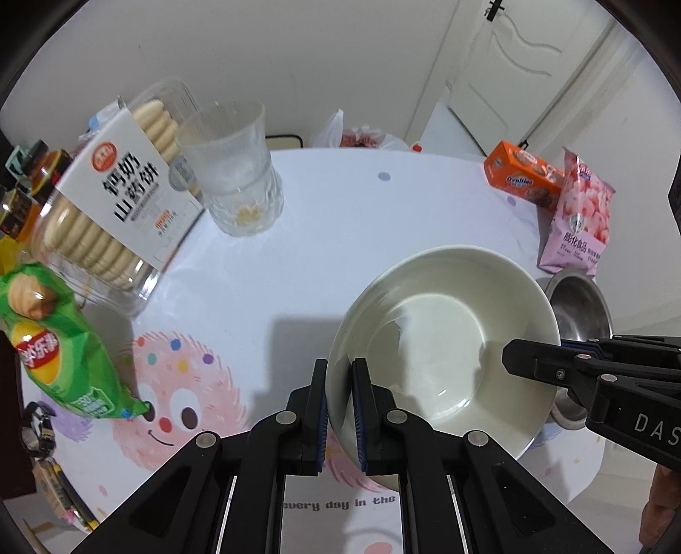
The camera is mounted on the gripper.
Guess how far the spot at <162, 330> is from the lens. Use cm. Close to 21.3 centimetres.
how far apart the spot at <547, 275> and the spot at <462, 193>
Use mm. Roughly 161 millimetres.
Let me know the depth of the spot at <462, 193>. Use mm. Roughly 285 millimetres.
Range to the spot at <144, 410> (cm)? Looks like 18.5 centimetres.
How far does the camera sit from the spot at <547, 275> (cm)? It's roughly 27.0 centimetres from the lens.
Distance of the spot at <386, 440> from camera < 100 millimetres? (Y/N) Y
